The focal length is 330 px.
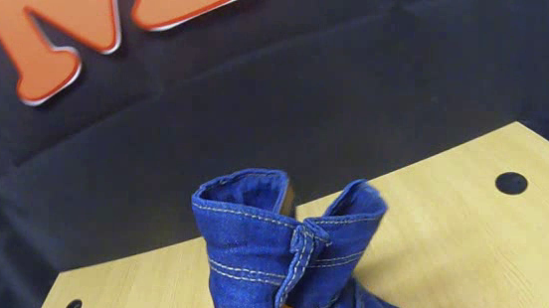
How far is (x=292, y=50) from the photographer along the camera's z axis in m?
0.374

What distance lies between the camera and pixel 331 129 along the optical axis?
453 mm

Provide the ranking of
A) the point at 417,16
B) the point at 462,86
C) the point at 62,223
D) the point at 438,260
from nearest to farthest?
the point at 438,260, the point at 417,16, the point at 462,86, the point at 62,223

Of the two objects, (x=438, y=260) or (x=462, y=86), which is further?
(x=462, y=86)

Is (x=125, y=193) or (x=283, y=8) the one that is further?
(x=125, y=193)

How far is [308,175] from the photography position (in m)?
0.496

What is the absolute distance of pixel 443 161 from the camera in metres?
0.445

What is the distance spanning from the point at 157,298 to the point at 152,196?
19.1 cm

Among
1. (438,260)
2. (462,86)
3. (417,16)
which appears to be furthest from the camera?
(462,86)

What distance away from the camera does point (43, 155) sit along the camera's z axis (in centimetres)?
42.9

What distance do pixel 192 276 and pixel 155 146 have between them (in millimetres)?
230

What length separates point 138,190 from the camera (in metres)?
0.488

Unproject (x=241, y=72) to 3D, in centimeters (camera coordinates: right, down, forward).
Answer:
(-4.0, -11.7, 38.6)

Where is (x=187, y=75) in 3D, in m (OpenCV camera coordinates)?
(-0.107, -0.114, 0.380)

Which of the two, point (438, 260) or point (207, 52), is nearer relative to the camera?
point (438, 260)

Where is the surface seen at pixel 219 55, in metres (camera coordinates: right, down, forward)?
(-0.065, -0.138, 0.368)

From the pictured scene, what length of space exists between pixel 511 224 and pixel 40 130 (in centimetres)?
66.7

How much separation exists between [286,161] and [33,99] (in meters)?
0.403

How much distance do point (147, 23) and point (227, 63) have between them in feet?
0.373

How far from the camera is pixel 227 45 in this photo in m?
0.362

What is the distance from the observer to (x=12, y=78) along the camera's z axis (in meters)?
0.342

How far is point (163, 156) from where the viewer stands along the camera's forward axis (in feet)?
1.488

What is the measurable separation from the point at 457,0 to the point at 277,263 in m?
0.447
